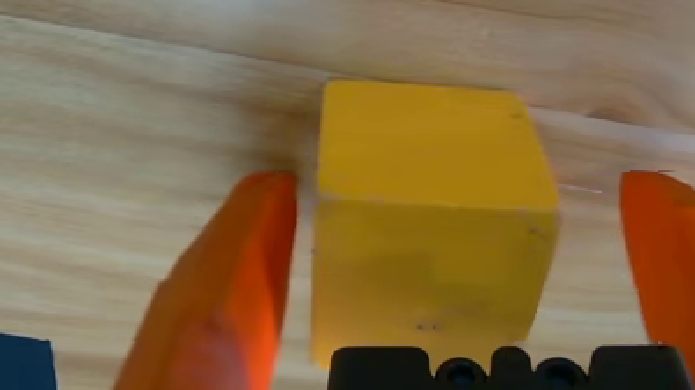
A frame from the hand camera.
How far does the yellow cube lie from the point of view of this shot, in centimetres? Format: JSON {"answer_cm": 10.7}
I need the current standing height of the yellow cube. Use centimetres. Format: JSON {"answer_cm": 3.5}
